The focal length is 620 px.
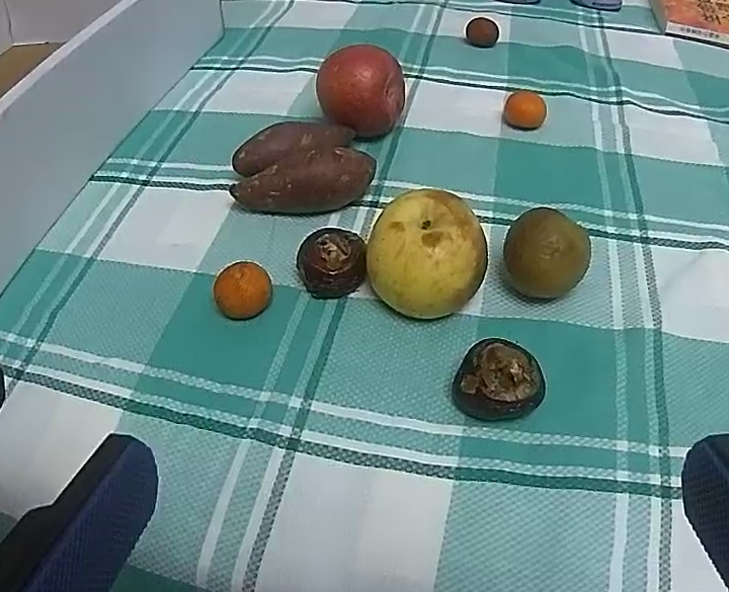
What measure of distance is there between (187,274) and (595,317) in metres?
0.238

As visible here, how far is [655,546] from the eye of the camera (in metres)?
0.236

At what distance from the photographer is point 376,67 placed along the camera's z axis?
415mm

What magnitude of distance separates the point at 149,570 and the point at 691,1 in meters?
0.741

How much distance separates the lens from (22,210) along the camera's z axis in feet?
1.219

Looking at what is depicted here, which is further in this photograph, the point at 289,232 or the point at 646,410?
the point at 289,232

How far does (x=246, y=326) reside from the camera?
33.6cm

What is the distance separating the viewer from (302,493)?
26.9 centimetres

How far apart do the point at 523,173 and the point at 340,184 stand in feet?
0.430

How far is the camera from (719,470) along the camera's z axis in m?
0.095

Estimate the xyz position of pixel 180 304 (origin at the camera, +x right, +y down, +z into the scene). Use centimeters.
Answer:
(-10.6, 0.5, 35.0)

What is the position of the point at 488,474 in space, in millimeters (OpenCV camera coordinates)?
(55, 81, 270)

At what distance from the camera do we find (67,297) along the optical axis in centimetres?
35.9

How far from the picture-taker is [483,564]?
241mm

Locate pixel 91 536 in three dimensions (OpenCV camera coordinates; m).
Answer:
(-0.046, 0.040, 0.091)

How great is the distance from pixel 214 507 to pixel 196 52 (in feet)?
1.481

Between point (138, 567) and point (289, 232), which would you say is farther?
point (289, 232)

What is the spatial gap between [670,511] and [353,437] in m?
0.151

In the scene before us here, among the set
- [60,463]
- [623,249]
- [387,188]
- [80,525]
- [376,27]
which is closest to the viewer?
[80,525]

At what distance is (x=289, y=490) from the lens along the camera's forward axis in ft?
0.887

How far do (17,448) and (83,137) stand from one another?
23.9 centimetres

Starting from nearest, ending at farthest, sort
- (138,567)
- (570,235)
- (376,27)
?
(138,567)
(570,235)
(376,27)

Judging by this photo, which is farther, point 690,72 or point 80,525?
point 690,72
